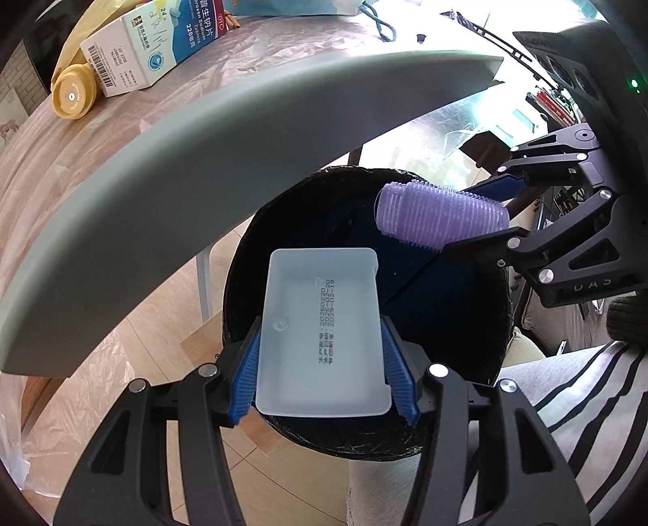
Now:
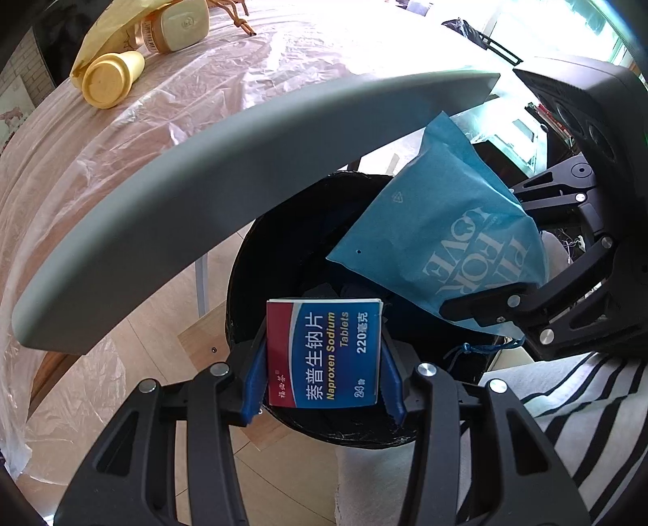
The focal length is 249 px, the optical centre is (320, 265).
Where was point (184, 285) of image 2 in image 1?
[187, 290]
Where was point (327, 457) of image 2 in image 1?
[336, 459]
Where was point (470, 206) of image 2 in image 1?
moved
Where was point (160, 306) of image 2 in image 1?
[164, 312]
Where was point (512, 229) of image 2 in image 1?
moved
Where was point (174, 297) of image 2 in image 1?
[178, 302]
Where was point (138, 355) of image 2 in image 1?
[144, 361]
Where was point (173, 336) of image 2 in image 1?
[177, 341]
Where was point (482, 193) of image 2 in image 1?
moved
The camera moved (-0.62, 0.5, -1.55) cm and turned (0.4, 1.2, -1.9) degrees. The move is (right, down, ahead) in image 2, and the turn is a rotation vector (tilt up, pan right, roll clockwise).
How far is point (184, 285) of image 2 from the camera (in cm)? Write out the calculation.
In image 1: (187, 290)
Lens distortion: too large to triangulate
Estimated depth ≈ 92.8 cm
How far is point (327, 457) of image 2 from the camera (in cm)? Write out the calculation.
In image 1: (336, 459)
Lens distortion: too large to triangulate
Estimated depth ≈ 77.5 cm
